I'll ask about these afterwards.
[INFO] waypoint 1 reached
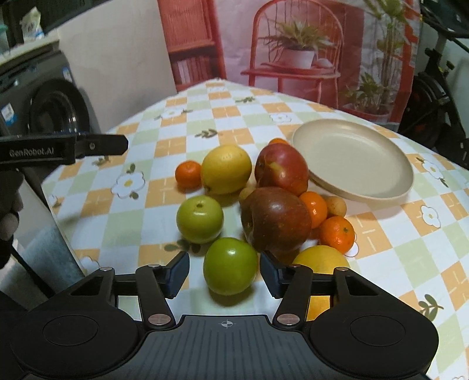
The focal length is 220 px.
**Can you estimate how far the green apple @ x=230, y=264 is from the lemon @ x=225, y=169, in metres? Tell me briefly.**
roughly 0.111 m

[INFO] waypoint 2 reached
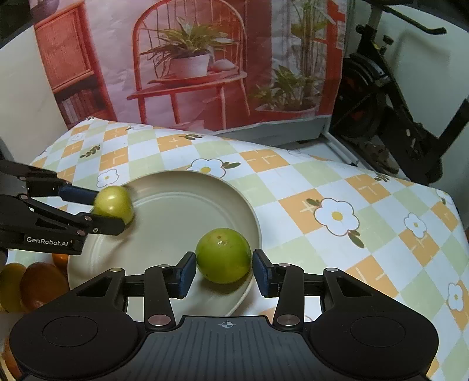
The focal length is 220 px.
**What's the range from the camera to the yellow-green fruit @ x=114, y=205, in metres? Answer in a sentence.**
Its depth is about 0.204 m.

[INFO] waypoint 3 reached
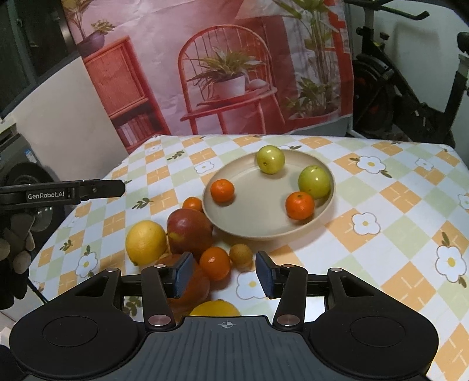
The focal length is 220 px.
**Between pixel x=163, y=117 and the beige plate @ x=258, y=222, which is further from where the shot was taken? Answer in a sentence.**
Pixel x=163, y=117 is deeper.

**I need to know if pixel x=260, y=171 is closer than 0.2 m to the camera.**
No.

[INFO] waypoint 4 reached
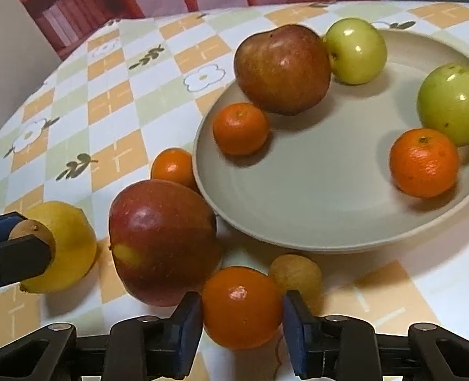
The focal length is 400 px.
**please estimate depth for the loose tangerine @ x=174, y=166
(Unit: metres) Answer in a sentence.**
The camera is 0.257 m from the loose tangerine @ x=174, y=166.

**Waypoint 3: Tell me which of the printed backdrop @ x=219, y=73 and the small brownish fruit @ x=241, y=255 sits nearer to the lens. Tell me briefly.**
the small brownish fruit

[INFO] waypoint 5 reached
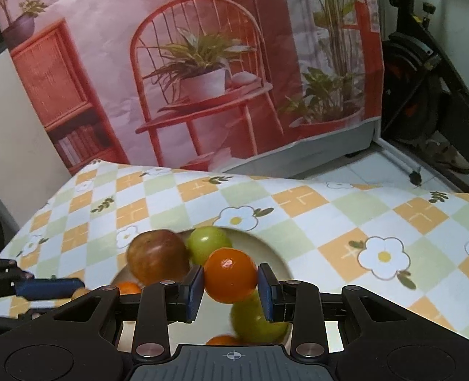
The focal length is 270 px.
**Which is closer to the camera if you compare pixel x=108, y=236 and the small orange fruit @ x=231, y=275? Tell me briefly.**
The small orange fruit @ x=231, y=275, I think.

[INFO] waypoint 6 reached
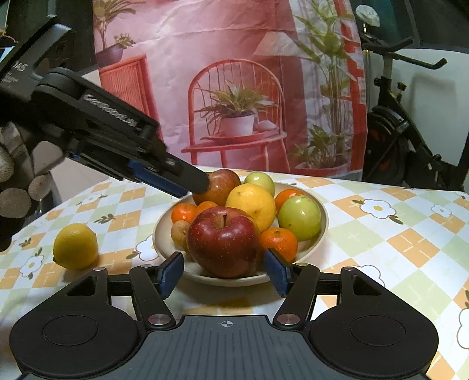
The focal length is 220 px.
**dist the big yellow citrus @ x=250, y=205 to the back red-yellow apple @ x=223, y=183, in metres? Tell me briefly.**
Around 0.068 m.

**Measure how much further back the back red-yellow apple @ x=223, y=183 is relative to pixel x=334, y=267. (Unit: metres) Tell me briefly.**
Around 0.082 m, I think.

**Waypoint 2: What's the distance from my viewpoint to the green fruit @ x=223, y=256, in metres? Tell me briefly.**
Maybe 0.150 m.

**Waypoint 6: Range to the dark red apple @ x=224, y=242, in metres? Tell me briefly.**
0.157 m from the camera.

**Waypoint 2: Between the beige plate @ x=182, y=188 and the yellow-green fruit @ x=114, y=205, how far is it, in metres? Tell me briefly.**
About 0.083 m, straight-line.

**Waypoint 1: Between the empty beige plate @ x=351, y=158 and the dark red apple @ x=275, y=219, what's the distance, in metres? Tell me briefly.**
Best guess: 0.211 m.

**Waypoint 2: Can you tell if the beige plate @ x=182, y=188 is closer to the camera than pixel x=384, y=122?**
Yes.

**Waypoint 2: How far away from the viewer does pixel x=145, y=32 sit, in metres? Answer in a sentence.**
The depth is 0.525 m.

